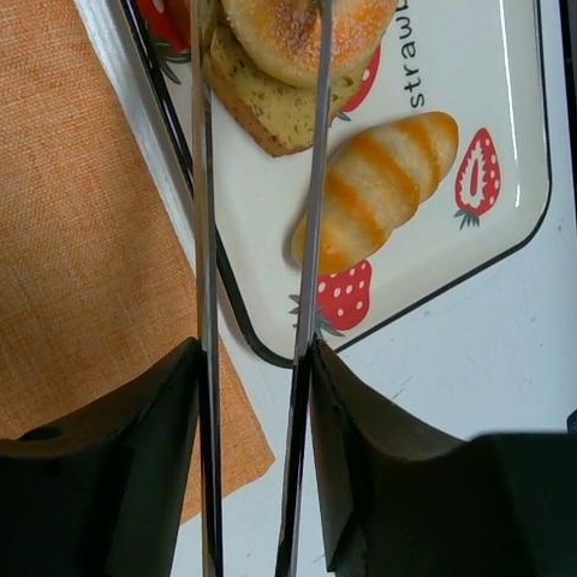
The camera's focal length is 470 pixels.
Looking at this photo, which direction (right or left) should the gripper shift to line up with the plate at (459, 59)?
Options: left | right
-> right
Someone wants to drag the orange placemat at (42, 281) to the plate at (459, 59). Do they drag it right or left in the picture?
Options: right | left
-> right
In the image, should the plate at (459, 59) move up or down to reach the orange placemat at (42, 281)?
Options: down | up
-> down
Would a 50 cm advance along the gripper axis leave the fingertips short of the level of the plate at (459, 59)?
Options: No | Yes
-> No
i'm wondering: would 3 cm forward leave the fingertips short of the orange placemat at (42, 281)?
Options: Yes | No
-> Yes
